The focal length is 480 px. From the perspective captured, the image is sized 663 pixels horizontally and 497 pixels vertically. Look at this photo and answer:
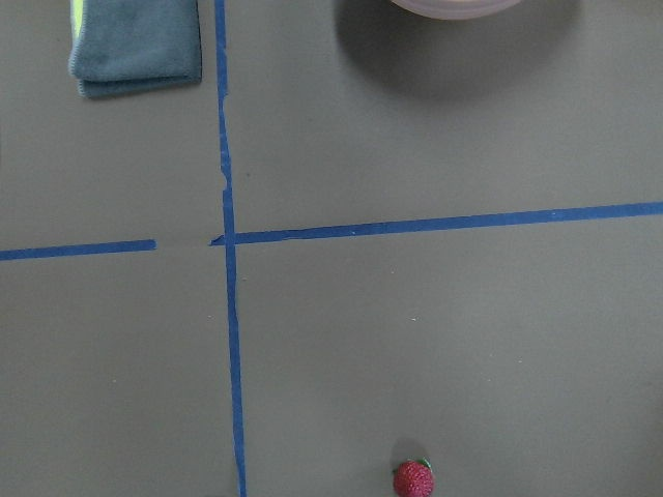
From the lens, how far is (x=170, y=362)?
438 millimetres

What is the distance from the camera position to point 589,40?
0.391 metres

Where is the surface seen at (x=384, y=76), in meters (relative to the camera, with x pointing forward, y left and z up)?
(0.416, -0.045, 0.149)

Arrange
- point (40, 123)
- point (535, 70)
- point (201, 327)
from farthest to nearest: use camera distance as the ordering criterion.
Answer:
1. point (40, 123)
2. point (201, 327)
3. point (535, 70)

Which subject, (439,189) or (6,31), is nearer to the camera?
(439,189)

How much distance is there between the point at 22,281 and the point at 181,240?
0.555 feet

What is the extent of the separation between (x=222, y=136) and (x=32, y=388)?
0.995 feet

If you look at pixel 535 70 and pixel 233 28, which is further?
pixel 233 28

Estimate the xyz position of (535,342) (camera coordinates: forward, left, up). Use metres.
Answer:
(0.390, -0.165, -0.078)

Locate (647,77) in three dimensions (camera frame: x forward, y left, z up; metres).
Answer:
(0.384, -0.254, 0.137)

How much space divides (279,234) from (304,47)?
169 mm

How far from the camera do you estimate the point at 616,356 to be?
38.0cm

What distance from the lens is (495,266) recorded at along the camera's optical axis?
0.397m

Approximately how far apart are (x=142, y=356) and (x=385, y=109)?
31.4 cm

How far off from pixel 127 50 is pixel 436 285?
349 mm

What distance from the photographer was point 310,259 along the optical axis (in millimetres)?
421

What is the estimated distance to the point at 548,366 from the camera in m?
0.388

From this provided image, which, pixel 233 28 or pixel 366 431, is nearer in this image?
pixel 366 431

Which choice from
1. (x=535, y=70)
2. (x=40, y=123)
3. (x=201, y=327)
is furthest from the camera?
(x=40, y=123)

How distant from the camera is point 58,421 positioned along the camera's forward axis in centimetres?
45.3

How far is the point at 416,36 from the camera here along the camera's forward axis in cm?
41.3

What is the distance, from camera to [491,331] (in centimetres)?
39.6

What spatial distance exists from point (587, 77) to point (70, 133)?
18.39 inches
